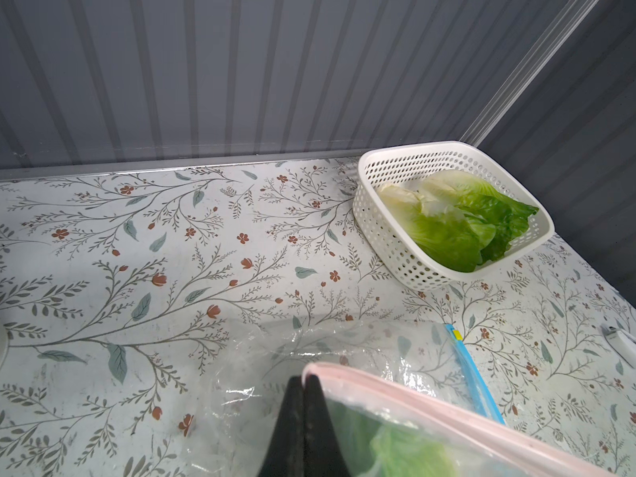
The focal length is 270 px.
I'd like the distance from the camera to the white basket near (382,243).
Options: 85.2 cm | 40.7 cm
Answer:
40.7 cm
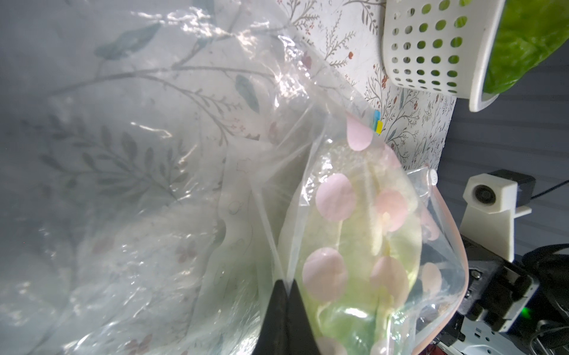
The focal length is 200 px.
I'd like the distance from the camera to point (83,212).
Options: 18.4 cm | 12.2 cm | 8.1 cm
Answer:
8.1 cm
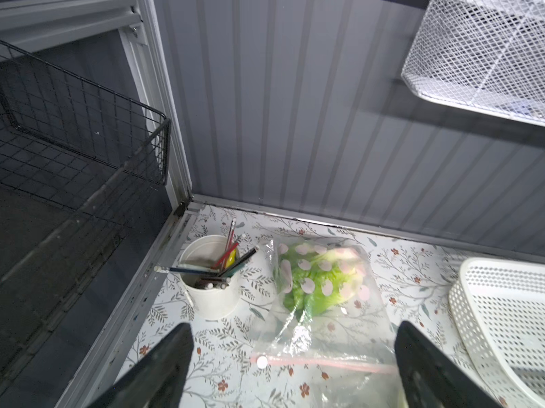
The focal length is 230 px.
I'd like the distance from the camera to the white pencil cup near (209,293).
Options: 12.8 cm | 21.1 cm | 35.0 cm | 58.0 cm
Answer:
35.0 cm
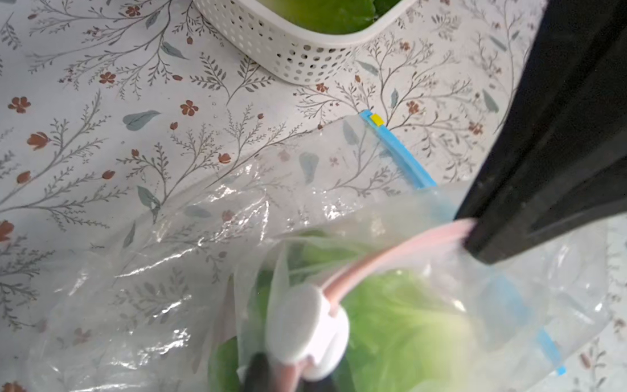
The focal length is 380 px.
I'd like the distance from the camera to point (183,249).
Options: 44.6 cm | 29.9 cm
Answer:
29.9 cm
